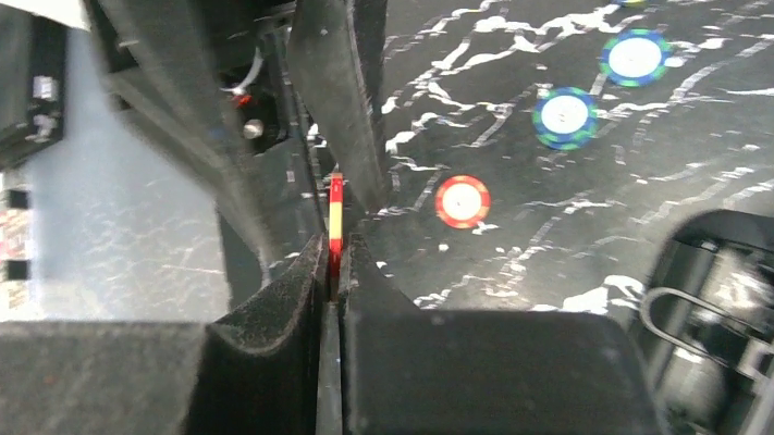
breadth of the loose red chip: 4.2 cm
